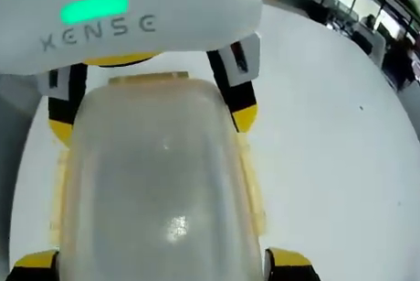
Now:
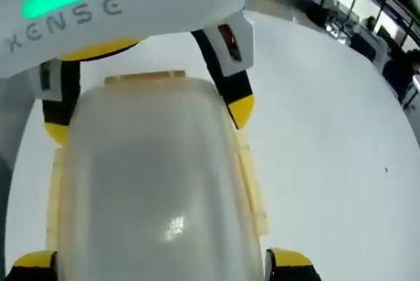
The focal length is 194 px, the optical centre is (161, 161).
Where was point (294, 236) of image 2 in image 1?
[267, 117]
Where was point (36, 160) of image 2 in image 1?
hidden
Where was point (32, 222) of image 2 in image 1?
hidden
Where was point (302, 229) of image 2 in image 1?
[274, 114]
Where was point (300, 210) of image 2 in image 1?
[269, 102]
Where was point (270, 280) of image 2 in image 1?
on the gripper
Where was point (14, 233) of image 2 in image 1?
[39, 123]
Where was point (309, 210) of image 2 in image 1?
[278, 105]
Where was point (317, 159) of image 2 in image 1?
[283, 79]
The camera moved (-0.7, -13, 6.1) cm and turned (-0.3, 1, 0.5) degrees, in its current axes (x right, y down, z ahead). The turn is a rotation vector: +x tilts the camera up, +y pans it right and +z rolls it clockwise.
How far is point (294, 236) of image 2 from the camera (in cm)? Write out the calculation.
Match in image 1: (267, 117)
Lens distortion: too large to triangulate
Estimated depth ≈ 14.9 cm
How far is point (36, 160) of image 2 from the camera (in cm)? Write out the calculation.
Match in image 1: hidden, so can't triangulate
Estimated depth ≈ 19.4 cm
